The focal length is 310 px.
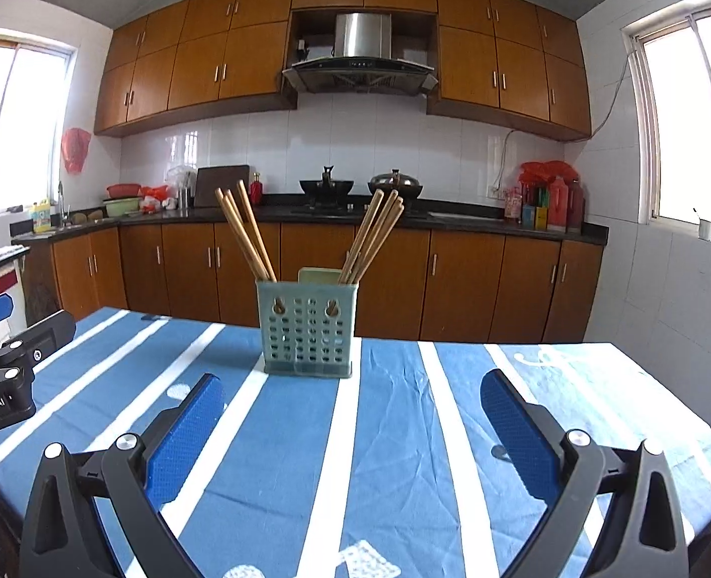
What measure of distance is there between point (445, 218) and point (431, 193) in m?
0.43

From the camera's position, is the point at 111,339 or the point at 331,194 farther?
the point at 331,194

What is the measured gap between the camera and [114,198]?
1771 millimetres

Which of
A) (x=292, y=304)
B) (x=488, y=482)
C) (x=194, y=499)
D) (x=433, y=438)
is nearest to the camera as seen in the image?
(x=194, y=499)

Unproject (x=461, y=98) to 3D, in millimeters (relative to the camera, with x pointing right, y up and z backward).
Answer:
(617, 1104, -1478)

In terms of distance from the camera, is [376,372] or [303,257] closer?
[376,372]

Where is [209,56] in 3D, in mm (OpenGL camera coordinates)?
(-940, 1499, -1409)

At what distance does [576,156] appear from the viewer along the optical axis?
5.552 ft

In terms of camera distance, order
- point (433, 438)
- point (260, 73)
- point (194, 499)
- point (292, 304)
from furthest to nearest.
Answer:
point (260, 73) > point (292, 304) > point (433, 438) > point (194, 499)

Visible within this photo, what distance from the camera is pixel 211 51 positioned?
4.586ft

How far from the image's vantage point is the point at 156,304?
5.576ft

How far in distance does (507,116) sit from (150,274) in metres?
2.48

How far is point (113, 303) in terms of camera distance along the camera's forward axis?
1.58 metres

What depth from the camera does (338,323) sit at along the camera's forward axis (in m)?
0.41

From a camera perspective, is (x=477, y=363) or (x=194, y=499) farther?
(x=477, y=363)

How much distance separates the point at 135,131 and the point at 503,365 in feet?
9.32

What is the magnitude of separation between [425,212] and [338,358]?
1699 millimetres

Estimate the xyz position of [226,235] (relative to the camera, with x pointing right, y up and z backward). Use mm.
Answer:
(-696, 285, -1551)

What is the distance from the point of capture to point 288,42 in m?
1.42

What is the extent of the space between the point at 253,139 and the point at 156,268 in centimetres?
111.5

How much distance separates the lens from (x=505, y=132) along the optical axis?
1844 millimetres

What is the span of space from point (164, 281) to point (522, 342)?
7.320 feet

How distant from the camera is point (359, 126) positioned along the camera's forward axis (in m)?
1.90
